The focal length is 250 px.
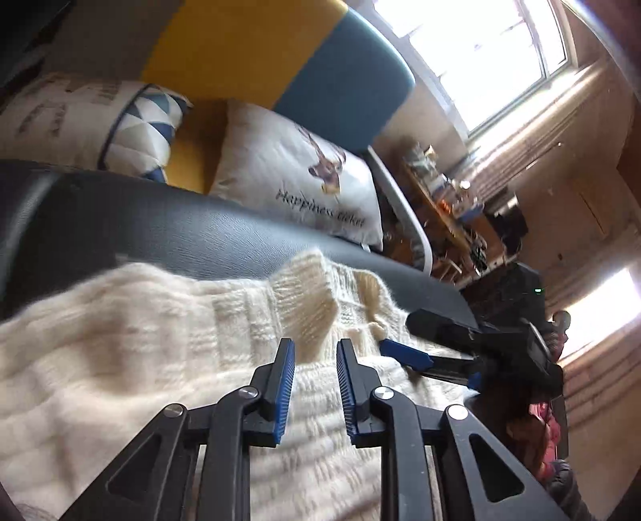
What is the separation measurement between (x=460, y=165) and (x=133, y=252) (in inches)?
66.31

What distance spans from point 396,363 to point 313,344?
96mm

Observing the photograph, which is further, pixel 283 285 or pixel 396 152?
pixel 396 152

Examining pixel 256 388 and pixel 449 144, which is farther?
pixel 449 144

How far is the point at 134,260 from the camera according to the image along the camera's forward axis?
0.410ft

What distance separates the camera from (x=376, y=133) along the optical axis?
71.8cm

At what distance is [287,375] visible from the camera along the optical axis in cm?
9.0

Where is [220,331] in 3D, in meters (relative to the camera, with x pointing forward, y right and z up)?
(0.130, -0.054, -0.030)

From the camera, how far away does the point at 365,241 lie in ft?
2.297

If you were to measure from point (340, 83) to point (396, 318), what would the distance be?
0.657m

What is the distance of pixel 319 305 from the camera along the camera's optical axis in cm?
17.4

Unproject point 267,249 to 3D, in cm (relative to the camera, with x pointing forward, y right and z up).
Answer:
(20.9, -4.1, 2.5)

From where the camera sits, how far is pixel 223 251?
0.582ft

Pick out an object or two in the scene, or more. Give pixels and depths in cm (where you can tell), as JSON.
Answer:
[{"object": "ribbed cuff", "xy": [308, 297], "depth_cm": 17.6}, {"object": "triangle-patterned pillow", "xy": [99, 120]}, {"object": "cream knitted sweater", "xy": [160, 340], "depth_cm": 9.5}, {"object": "deer-print pillow", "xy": [296, 180], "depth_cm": 50.0}]

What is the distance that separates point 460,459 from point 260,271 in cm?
17.8

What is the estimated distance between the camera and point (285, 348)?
0.345ft

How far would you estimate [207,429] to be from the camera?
0.060 metres

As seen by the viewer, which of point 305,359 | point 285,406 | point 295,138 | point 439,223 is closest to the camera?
point 285,406
